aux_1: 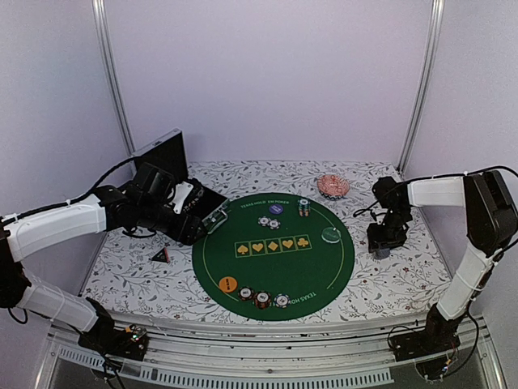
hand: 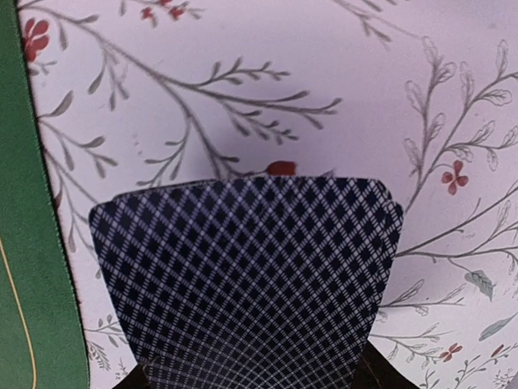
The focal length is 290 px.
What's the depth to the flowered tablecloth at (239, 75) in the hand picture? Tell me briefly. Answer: 7.4cm from the camera.
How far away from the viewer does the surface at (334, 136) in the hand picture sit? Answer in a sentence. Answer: It's 8.0cm away.
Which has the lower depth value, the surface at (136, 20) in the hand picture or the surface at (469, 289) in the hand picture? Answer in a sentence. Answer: It looks like the surface at (136, 20) in the hand picture is nearer.
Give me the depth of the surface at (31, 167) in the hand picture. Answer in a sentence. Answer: The surface at (31, 167) in the hand picture sits about 7.6cm away.
